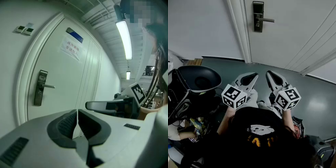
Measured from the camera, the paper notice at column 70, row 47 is 56.6 centimeters away.
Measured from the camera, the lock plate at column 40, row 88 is 36.6 centimeters away.
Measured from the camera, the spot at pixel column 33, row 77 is 32.0 centimeters away.
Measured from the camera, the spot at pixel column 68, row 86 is 58.6 centimeters away.
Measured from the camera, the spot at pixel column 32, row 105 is 31.2 centimeters away.
